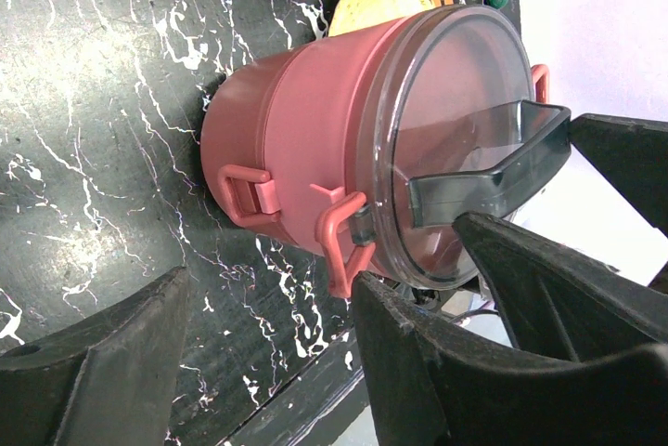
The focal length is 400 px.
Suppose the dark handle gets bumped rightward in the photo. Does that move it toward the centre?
No.

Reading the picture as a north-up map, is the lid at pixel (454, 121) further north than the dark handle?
Yes.

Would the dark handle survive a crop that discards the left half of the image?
Yes.

